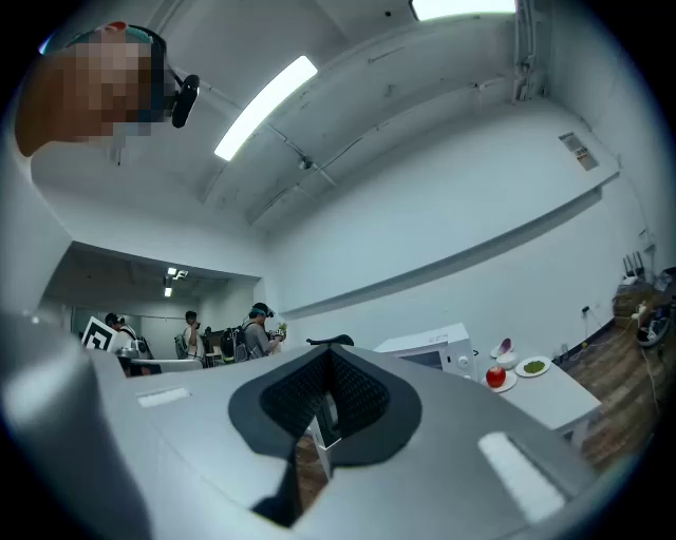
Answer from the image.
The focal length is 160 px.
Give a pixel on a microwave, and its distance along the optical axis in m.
(438, 347), 0.5m
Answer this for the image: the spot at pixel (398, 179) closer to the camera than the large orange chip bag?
Not in the image
